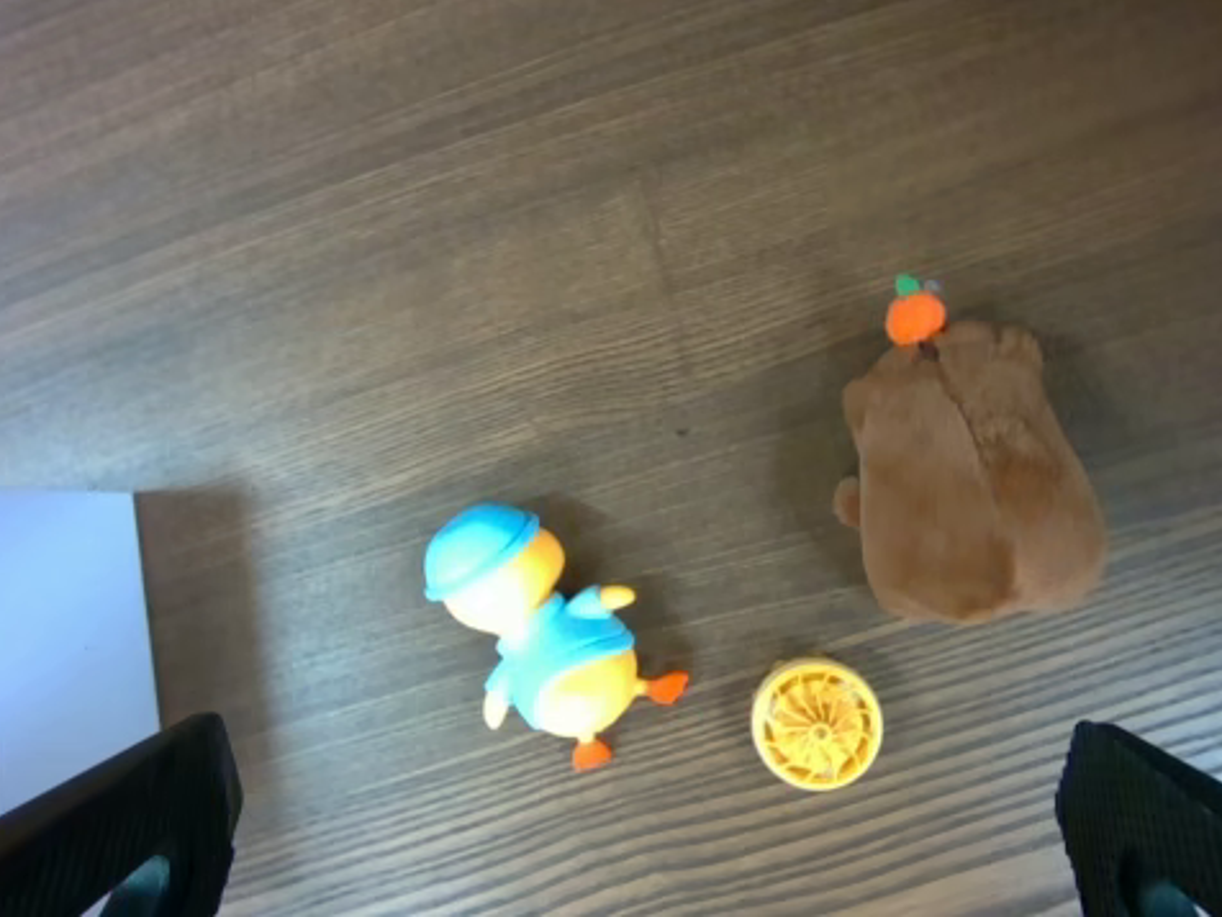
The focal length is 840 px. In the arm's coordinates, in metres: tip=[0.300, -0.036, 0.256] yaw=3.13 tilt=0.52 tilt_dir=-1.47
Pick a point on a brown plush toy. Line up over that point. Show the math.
Brown plush toy: pixel (966, 497)
Where the gripper would land: (697, 585)
Error right in the picture ≈ 0.090 m
Error up in the picture ≈ 0.036 m
Picture right, in the arm's axes = (cos(yaw), sin(yaw)) = (cos(3.13), sin(3.13)) = (-1.000, 0.012)
Picture up, in the arm's axes = (-sin(yaw), cos(yaw)) = (-0.012, -1.000)
Move = error right * picture right + error up * picture up = 0.090 * (-1.000, 0.012) + 0.036 * (-0.012, -1.000) = (-0.090, -0.035) m
Goal = tip + move = (0.300, -0.036) + (-0.090, -0.035) = (0.210, -0.071) m
Length of the move = sqrt((-0.090)^2 + (-0.035)^2) = 0.097 m
Lined up before the move (within 0.02 m)? 0.097 >= 0.02, so no
